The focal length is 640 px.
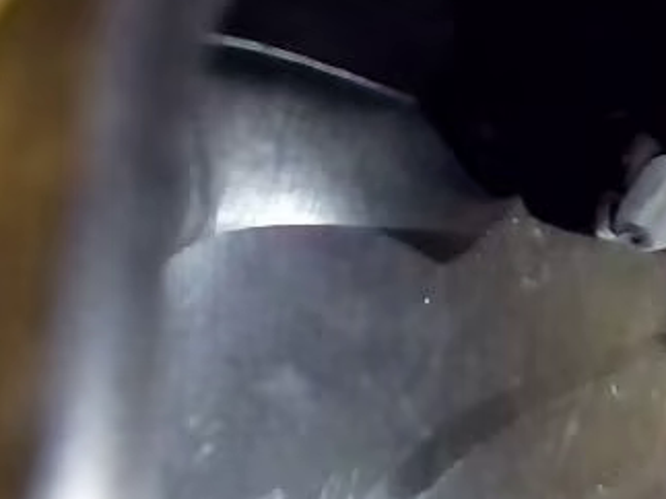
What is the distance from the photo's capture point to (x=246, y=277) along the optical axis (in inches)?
3.43

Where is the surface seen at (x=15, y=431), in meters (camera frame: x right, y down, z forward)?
(-0.030, 0.017, 0.059)

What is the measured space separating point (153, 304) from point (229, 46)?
0.115ft

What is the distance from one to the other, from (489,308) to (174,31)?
6.6 cm

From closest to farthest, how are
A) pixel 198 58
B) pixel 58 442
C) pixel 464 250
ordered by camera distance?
pixel 58 442 → pixel 198 58 → pixel 464 250

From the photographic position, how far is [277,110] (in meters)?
0.09

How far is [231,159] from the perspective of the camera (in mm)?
87

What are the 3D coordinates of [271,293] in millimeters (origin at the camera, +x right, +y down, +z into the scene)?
(-9, 6, 89)

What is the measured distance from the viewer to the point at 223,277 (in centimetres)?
8.6

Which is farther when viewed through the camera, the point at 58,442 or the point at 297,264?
the point at 297,264

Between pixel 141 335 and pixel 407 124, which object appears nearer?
pixel 141 335

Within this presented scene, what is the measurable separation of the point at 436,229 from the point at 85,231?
58 millimetres

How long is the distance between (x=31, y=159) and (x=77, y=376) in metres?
0.02

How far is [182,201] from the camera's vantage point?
82 millimetres

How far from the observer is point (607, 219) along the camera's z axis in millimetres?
101

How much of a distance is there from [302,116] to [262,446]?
1.82 inches

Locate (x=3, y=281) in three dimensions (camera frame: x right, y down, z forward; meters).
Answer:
(-0.033, 0.003, 0.064)

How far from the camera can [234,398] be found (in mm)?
84

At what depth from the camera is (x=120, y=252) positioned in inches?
2.84

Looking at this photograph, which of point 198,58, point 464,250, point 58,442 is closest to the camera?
point 58,442

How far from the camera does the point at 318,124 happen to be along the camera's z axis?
93 mm

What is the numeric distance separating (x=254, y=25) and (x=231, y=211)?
0.078ft
